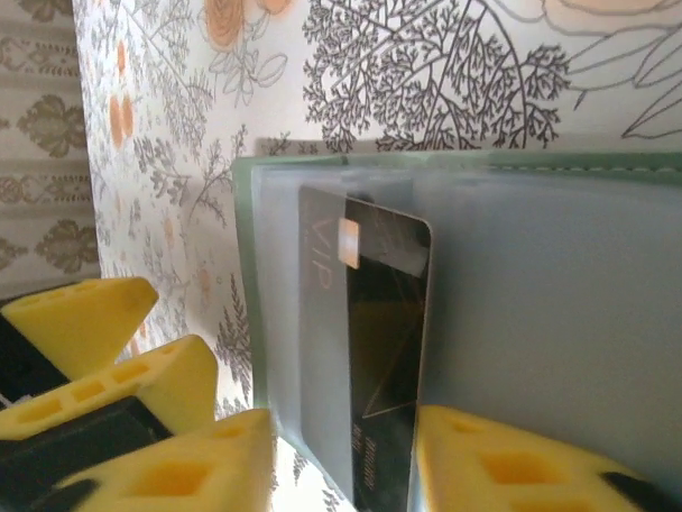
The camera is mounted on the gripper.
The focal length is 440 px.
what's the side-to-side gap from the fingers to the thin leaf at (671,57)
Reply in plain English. I'd say 0.046 m right.
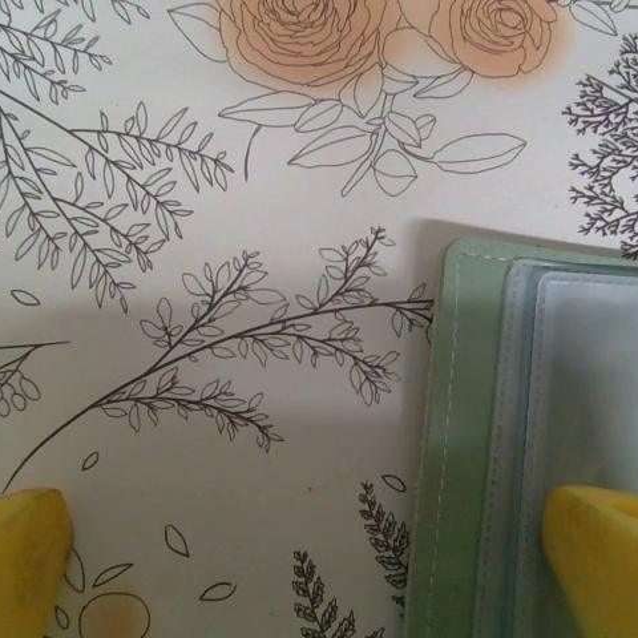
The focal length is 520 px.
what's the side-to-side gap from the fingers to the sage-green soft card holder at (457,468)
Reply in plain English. I'd say 0.026 m right.
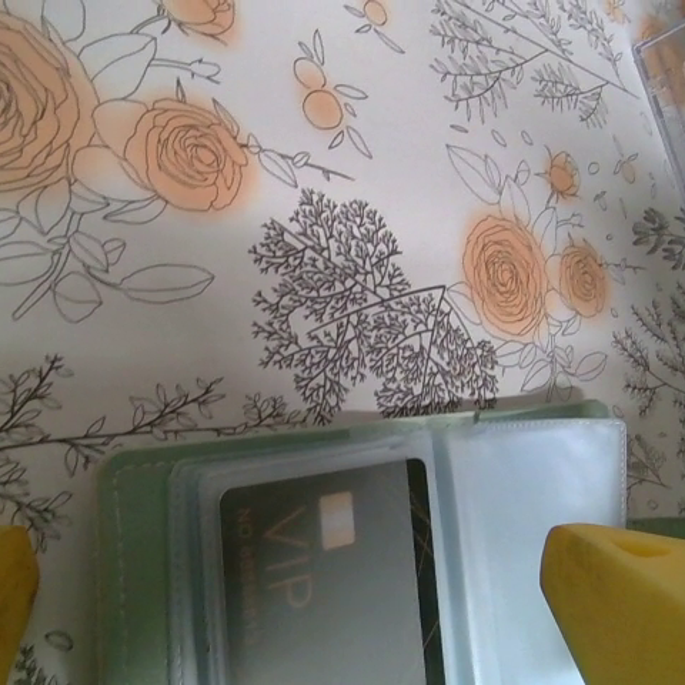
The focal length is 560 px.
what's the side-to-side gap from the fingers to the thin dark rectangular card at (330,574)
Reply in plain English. I'd say 0.005 m right.
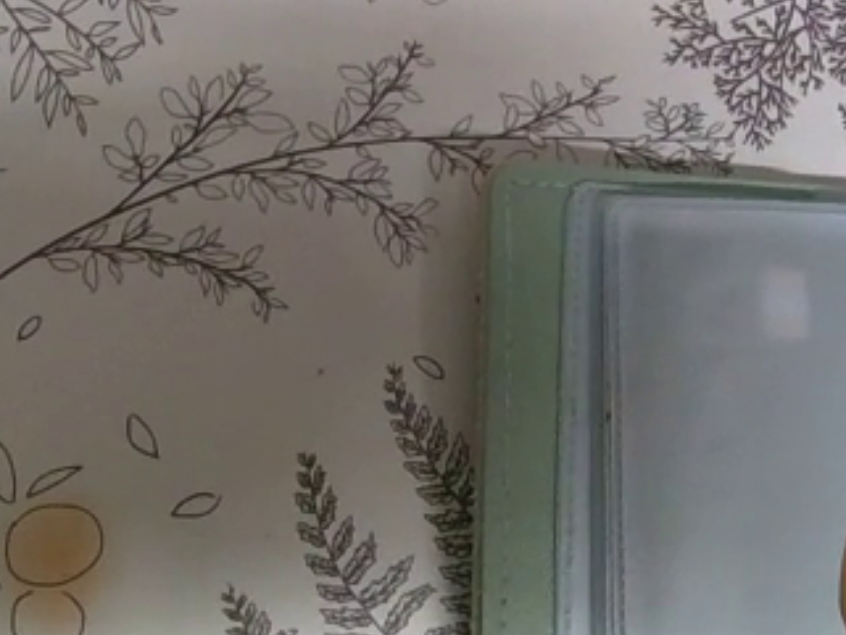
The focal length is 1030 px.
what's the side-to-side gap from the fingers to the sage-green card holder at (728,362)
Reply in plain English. I'd say 0.048 m right.
